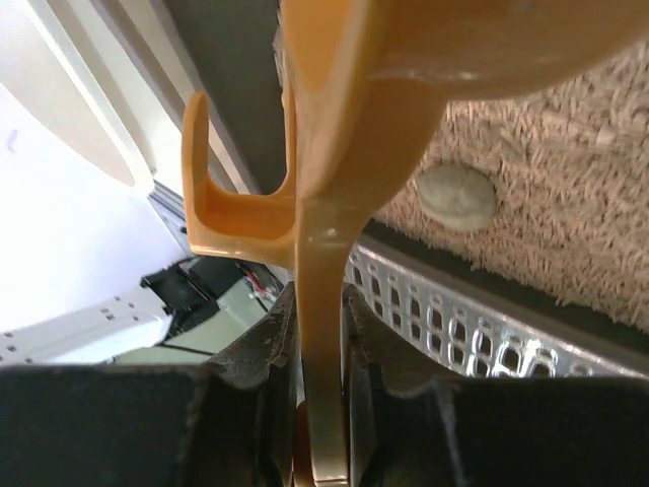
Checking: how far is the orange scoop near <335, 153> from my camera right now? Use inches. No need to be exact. roughly 3 inches
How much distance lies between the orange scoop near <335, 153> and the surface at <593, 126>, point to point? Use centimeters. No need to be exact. roughly 10 centimeters
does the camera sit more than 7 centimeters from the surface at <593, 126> yes
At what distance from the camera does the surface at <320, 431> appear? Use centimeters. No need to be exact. roughly 10 centimeters
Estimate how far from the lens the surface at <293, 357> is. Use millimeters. roughly 94 millimeters
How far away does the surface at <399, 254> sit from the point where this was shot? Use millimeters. roughly 158 millimeters
